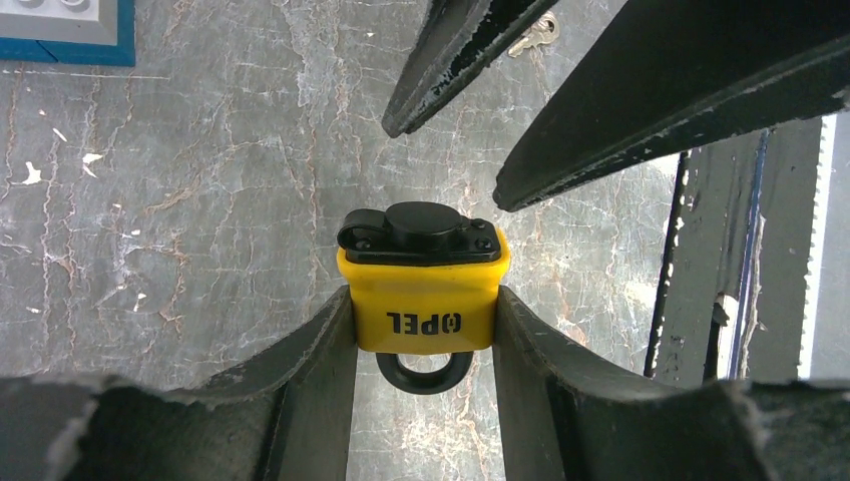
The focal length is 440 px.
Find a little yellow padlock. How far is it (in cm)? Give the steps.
Location: (423, 260)
Edges: (352, 298), (496, 298)
Apparent size = 496 − 352 = 144 px
Real size ≈ 4.2 cm
Distance = focal length × real size ÷ apparent size = 440 × 4.2 ÷ 144 = 12.8 cm
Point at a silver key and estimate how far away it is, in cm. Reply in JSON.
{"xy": [550, 30], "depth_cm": 28.6}
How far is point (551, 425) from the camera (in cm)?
7.3
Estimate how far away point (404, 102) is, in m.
0.10
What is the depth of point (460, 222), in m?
0.12
